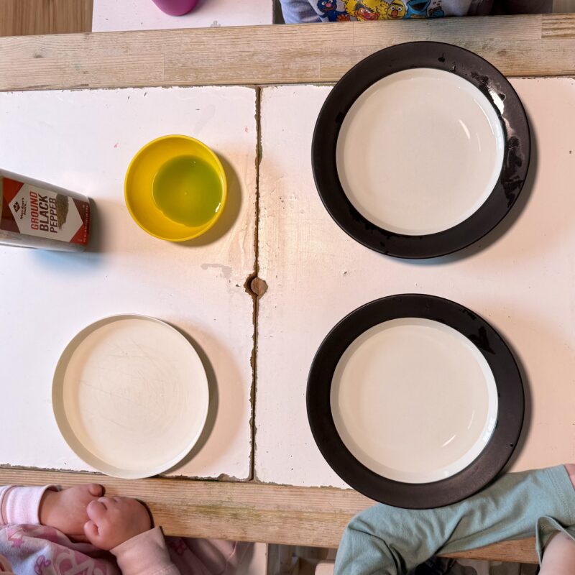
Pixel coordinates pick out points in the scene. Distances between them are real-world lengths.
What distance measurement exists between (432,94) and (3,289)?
0.79 meters

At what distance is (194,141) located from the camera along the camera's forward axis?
0.78 m

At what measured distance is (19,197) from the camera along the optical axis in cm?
68

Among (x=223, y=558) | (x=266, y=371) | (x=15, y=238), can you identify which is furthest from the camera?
(x=223, y=558)

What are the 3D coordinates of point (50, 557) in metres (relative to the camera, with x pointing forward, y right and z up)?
(0.81, -0.39, -0.44)

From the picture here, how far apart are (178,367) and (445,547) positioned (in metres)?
0.51

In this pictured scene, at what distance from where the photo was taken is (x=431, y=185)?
76cm

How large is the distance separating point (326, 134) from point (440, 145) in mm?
177

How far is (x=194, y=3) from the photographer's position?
3.61ft

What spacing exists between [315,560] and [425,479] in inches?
26.9

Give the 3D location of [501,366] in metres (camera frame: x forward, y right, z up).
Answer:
(0.73, 0.31, -0.12)

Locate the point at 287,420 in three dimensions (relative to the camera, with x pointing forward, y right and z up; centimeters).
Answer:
(81, 0, -22)

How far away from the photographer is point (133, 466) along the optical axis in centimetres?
82

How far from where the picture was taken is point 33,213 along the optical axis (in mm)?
707

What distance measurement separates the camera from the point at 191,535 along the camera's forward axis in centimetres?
82

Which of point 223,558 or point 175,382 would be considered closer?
point 175,382

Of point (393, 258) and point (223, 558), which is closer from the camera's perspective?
point (393, 258)

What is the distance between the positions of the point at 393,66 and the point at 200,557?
3.22ft

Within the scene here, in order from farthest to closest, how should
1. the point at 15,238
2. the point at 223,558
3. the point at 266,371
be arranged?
1. the point at 223,558
2. the point at 266,371
3. the point at 15,238

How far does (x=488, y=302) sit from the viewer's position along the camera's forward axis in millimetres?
779

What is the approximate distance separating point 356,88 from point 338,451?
550 millimetres

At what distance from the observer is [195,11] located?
1.12m

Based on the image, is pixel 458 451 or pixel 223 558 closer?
pixel 458 451
